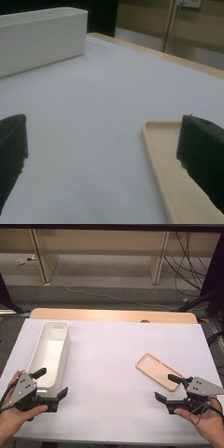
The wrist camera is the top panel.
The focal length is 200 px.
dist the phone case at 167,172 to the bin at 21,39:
322 mm.
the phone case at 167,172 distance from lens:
220 mm.
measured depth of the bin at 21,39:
350 mm.
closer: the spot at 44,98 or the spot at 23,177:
The spot at 23,177.
